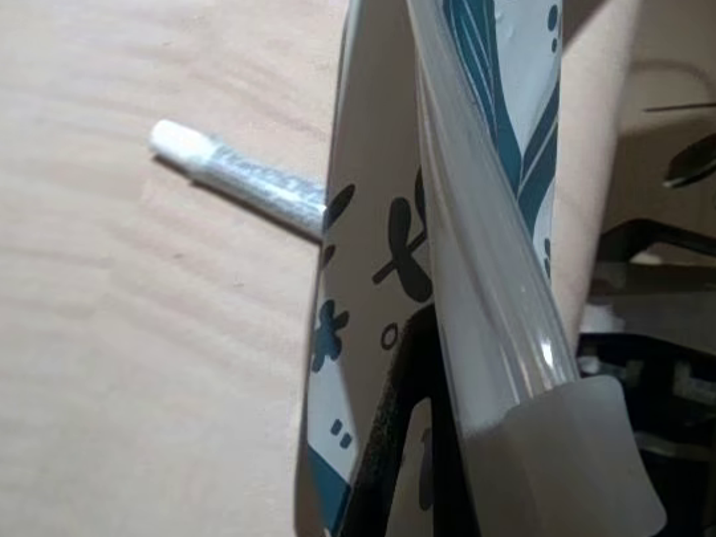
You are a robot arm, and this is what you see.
1. How far from the camera would you say the point at [239, 342] is? Tell me briefly.
22.2 centimetres or so.
2. For this image, determine the depth of the point at [90, 383]. Tell me briefly.
Close to 21.4 centimetres.
3. The point at [302, 517] is how far from the camera? Answer in a sentence.
It's roughly 20.8 centimetres from the lens.
4. So how far is the point at [302, 517] from the point at [90, 383]? Tell me briefly.
About 6.3 centimetres.
5. The point at [610, 317] or the point at [305, 264]: which one is nearer the camera? Tell me briefly.
Closer: the point at [305, 264]
6. Can you tell how far the point at [15, 257] is from the camera? Answer in a sentence.
I'd say 22.5 centimetres.
7. Compute the depth of the point at [222, 92] in camera coordinates. Answer in a sentence.
It's roughly 25.0 centimetres from the lens.
8. what's the real distance the point at [610, 317] to the point at [239, 342]
Tell me briefly.
Just about 63.9 centimetres.
